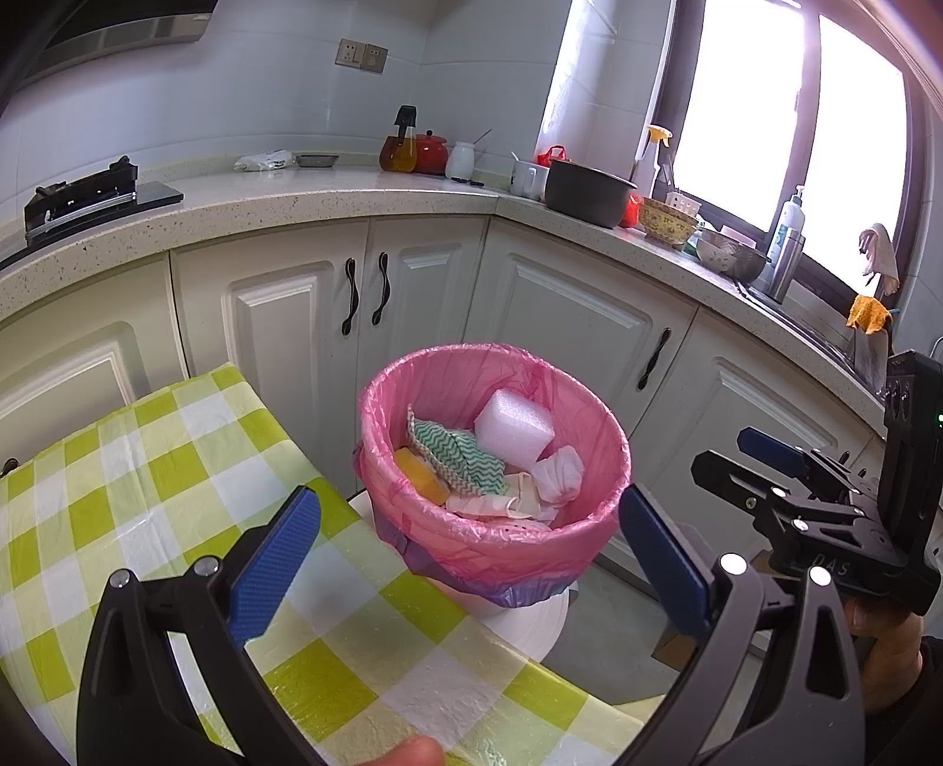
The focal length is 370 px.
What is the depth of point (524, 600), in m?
0.265
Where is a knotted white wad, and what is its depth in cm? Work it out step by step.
Pixel: (559, 472)
Edges: (537, 491), (583, 464)
Apparent size = √((583 − 537)² + (491 − 464)²) = 53 px
Actual size ≈ 5.5 cm
Distance = focal length × actual size ÷ apparent size = 370 × 5.5 ÷ 53 = 38.4 cm
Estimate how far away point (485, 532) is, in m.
0.208
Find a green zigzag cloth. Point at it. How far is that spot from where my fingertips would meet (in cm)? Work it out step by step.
Where the fingertips would meet: at (469, 483), depth ≈ 13.1 cm
Green zigzag cloth: at (457, 457), depth ≈ 35.8 cm
Ahead = object depth − fingertip depth = 35.8 − 13.1 = 22.7 cm
Right of the fingertips ≈ -1.2 cm
Down from the fingertips ≈ 3.4 cm
Total distance = √(ahead² + right² + down²) = √(22.7² + (-1.2)² + 3.4²) = 23.0 cm
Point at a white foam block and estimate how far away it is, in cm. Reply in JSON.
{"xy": [514, 426], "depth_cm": 35.3}
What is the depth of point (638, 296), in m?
0.577
